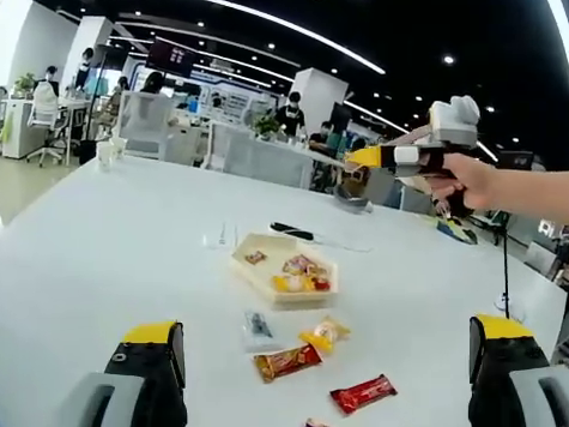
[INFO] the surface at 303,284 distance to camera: 43.3 centimeters
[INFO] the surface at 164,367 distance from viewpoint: 7.0 centimeters
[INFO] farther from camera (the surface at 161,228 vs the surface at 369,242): The surface at 369,242
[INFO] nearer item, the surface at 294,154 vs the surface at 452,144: The surface at 452,144
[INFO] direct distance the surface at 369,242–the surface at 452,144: 54.9 centimeters
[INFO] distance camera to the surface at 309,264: 50.5 centimeters
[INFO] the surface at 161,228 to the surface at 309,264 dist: 32.3 centimeters
